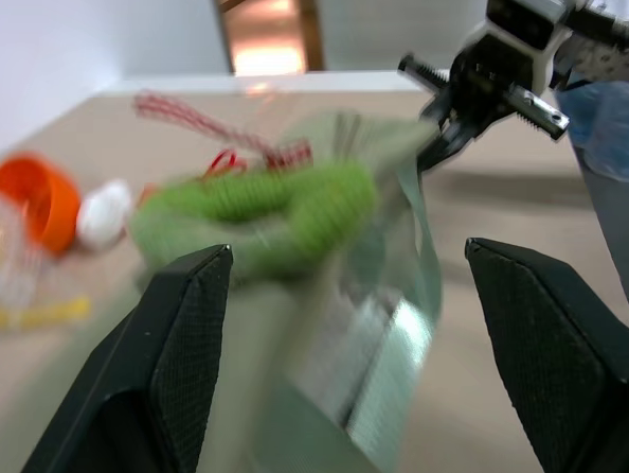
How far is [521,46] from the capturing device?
0.761ft

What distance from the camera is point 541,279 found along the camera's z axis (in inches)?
2.84

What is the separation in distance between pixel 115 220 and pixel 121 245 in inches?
1.04

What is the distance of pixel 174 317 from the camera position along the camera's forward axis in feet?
0.219

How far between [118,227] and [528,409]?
1.213ft

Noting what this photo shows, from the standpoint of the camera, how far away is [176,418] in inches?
2.51

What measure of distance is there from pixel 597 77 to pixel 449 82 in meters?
0.106

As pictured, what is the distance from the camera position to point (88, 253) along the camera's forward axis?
1.235 feet

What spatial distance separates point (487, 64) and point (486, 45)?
14mm

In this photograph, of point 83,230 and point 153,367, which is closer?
point 153,367

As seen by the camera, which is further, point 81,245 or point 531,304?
point 81,245

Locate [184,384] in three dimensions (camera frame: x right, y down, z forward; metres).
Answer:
(-0.021, 0.024, 0.067)

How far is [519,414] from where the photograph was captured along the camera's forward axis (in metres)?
0.079

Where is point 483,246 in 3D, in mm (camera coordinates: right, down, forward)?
(39, 2, 97)

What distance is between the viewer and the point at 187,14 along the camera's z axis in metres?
0.922

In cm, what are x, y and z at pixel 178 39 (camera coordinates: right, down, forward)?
(-29.7, -43.0, 90.3)

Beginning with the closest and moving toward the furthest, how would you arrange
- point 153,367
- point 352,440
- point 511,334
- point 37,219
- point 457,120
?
point 153,367 → point 511,334 → point 352,440 → point 457,120 → point 37,219

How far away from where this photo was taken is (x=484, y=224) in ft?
1.157

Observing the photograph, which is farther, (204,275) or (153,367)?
(204,275)

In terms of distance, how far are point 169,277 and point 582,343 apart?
68mm

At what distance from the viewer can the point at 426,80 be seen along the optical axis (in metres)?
0.297

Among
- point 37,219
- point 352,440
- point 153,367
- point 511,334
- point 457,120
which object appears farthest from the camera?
point 37,219
